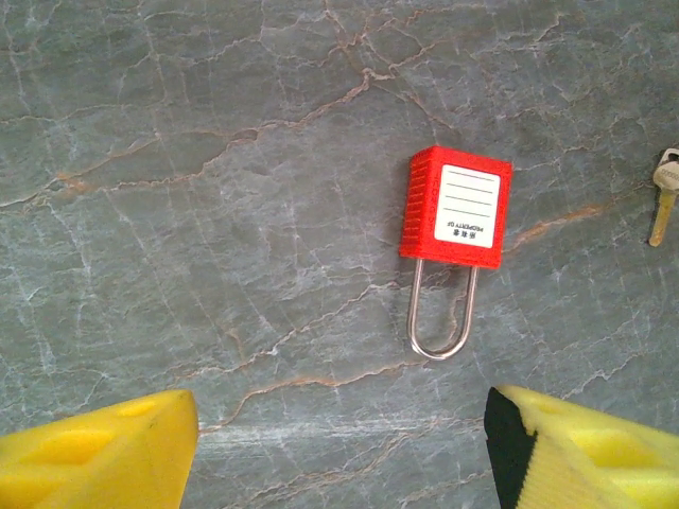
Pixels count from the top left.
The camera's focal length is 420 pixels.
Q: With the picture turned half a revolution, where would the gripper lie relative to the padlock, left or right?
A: right
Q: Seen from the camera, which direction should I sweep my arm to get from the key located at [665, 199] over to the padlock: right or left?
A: left
